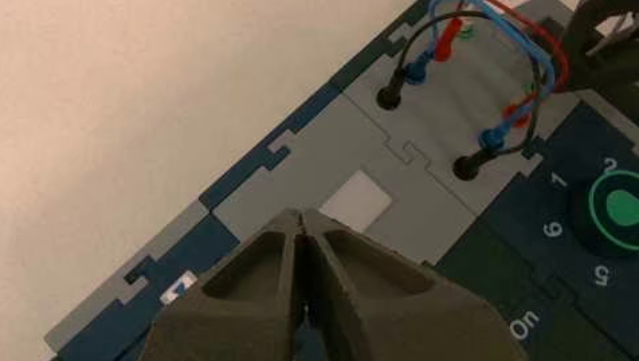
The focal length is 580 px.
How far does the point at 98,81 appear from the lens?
1.134ft

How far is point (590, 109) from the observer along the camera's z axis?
355 millimetres

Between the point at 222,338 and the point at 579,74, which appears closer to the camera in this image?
the point at 222,338

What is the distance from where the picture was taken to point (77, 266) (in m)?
0.313

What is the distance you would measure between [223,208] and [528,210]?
0.166 m

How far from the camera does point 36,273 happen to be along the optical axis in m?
0.309

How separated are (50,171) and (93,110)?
0.145ft

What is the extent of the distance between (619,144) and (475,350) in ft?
1.034

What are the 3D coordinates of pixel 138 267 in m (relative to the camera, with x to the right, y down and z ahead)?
(-0.092, 0.044, 0.292)

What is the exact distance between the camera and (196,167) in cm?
33.8

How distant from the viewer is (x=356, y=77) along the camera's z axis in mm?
342

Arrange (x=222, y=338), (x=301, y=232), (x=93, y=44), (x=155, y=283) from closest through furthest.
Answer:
(x=222, y=338)
(x=301, y=232)
(x=155, y=283)
(x=93, y=44)

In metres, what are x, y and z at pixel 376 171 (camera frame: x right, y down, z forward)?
(0.031, -0.006, 0.326)

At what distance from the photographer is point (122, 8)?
1.192 feet

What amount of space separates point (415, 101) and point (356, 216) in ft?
0.256

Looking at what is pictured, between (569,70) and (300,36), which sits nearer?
(569,70)

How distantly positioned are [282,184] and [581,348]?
0.564 feet

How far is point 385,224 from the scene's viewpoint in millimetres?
318

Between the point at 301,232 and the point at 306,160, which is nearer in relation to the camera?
the point at 301,232

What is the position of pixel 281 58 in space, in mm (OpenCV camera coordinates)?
(-25, -79, 368)

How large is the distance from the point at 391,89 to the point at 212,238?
13.0 centimetres

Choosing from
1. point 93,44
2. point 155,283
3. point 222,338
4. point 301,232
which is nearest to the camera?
point 222,338

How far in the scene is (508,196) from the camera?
0.332 meters
